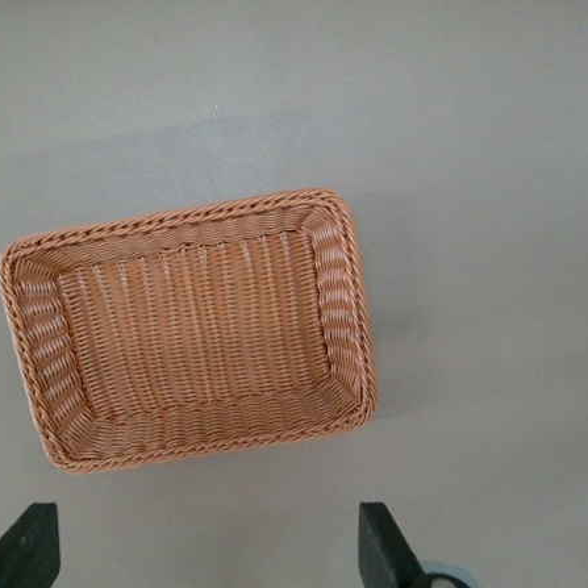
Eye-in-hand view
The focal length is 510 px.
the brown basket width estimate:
24.1 cm.
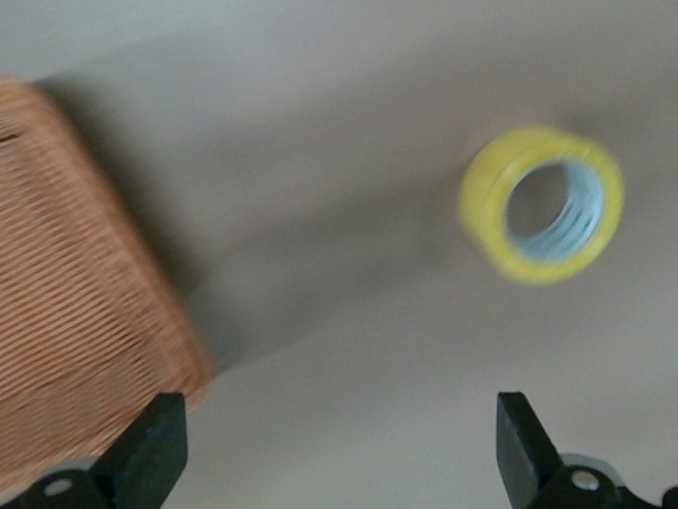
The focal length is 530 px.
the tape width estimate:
12.2 cm.
